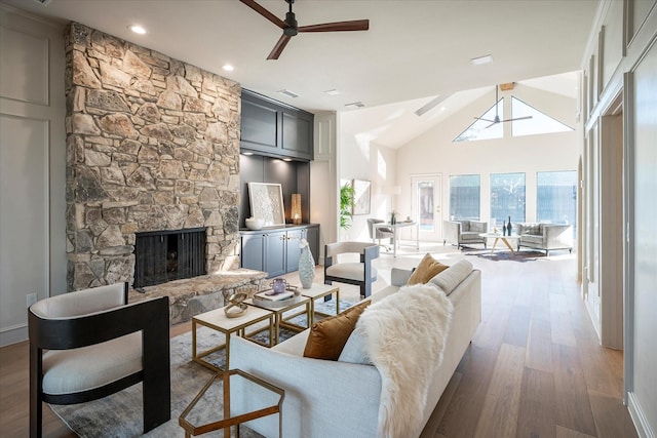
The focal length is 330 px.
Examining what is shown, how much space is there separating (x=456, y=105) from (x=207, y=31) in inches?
322

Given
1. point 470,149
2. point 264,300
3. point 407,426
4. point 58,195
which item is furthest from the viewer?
point 470,149

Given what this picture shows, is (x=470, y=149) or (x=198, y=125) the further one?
(x=470, y=149)

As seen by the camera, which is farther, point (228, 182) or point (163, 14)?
point (228, 182)

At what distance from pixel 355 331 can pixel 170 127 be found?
362 cm

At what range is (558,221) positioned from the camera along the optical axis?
909cm

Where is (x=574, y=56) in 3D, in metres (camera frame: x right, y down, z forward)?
(2.95, -1.94, 4.01)

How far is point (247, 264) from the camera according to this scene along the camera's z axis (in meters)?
5.07

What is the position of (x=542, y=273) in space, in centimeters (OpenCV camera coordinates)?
(380, 97, 594)

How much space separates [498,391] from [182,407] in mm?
2049

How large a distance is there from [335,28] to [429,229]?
8.96m

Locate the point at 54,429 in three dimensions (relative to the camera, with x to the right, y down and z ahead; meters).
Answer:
(-1.53, 1.18, 1.87)

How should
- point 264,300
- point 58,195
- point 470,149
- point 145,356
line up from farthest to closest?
point 470,149
point 58,195
point 264,300
point 145,356

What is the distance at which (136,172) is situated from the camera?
3.68 meters

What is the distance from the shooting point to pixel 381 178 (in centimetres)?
1030

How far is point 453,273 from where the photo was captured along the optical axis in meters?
2.46

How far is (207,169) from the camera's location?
4.44 metres

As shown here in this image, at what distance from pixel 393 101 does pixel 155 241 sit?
436 centimetres

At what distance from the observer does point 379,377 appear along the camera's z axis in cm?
130

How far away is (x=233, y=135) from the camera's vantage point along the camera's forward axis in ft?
15.6

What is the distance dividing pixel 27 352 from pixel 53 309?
57.8 inches

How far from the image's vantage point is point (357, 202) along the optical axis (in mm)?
8797
